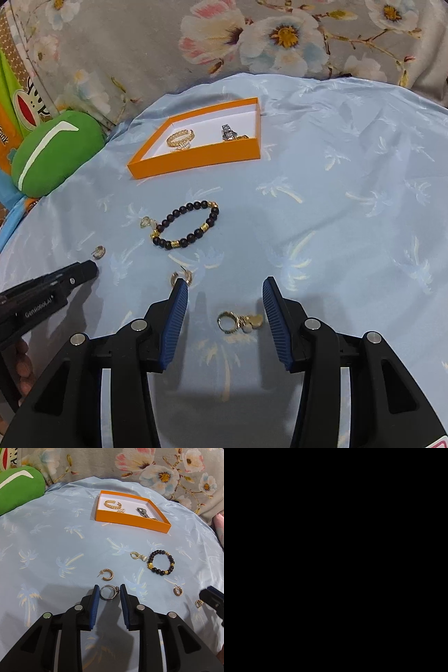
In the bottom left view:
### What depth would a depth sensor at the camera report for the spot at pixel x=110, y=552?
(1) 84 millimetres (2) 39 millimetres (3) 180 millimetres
(3) 180 millimetres

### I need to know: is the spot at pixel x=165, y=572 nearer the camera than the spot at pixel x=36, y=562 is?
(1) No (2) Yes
(1) No

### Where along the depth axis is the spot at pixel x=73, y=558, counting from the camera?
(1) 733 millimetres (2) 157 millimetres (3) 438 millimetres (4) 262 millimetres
(2) 157 millimetres

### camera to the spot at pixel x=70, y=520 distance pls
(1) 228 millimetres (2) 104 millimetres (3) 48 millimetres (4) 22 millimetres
(1) 228 millimetres

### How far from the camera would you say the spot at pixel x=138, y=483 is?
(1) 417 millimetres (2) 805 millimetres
(1) 417 millimetres

